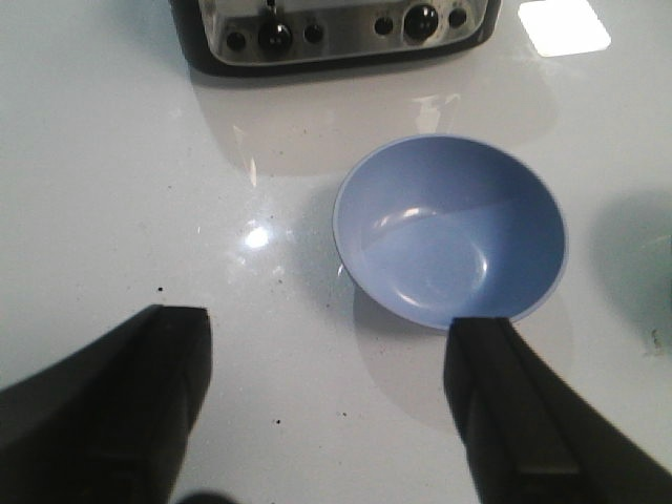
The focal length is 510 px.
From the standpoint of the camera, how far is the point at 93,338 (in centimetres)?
32.0

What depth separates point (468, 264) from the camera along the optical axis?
34.2 centimetres

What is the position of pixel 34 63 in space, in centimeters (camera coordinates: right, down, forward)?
(-26.1, -14.3, 44.8)

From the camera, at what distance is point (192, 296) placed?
0.334 meters

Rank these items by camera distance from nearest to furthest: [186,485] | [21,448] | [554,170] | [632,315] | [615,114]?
[21,448] → [186,485] → [632,315] → [554,170] → [615,114]

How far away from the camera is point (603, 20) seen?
0.476 meters

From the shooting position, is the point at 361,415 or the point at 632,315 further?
the point at 632,315

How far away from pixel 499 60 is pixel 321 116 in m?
0.166

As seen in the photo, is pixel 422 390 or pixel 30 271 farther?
pixel 30 271

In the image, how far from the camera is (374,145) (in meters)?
0.401

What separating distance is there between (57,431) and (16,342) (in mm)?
298

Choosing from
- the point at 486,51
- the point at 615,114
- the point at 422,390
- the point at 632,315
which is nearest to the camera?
the point at 422,390

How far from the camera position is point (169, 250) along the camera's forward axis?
35.2cm

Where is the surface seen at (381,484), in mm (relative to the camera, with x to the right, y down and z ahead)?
(24, 137, 278)

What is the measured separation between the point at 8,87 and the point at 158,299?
0.248 m

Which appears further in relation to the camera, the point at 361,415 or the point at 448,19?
the point at 448,19

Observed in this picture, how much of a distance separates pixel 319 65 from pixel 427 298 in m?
0.210

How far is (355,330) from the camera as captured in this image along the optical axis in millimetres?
323

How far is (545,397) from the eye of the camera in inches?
3.26

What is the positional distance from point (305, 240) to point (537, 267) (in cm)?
15.0

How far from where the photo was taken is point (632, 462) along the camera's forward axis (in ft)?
0.226

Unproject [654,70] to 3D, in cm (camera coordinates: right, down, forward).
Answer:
(27.0, -13.4, 44.0)

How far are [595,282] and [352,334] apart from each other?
0.164 metres
